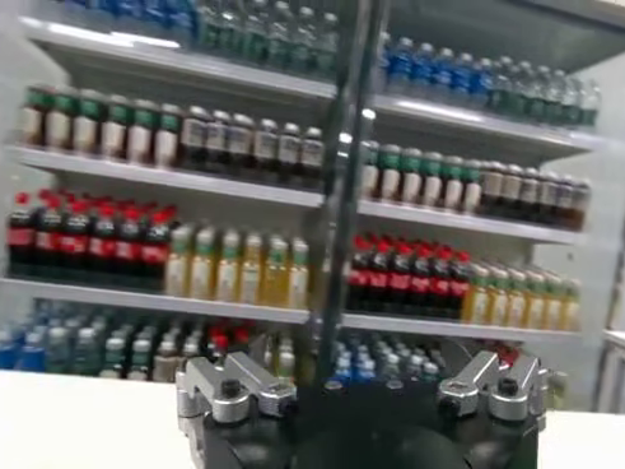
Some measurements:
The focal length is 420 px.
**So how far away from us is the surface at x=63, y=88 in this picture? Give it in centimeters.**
It's roughly 120.3 centimeters from the lens.

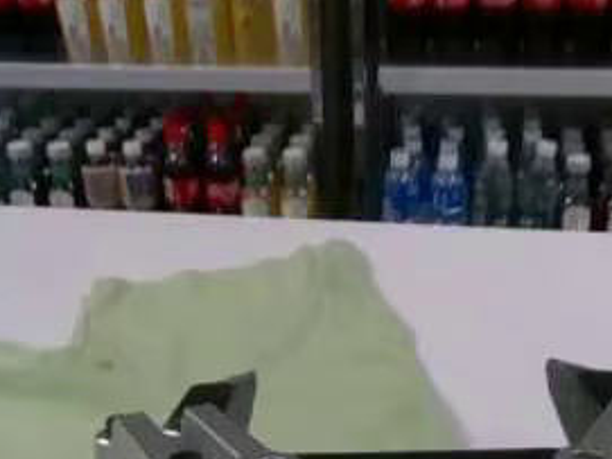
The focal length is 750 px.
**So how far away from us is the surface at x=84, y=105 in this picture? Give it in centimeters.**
It's roughly 155.5 centimeters from the lens.

